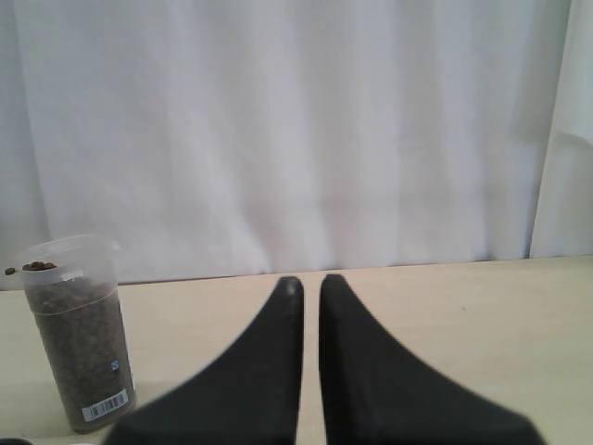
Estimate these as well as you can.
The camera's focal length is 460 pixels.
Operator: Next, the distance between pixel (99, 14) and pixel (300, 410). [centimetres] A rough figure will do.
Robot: 54 centimeters
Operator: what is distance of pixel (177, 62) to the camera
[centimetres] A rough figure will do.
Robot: 62 centimeters
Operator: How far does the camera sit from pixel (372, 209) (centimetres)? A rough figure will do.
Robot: 70 centimeters
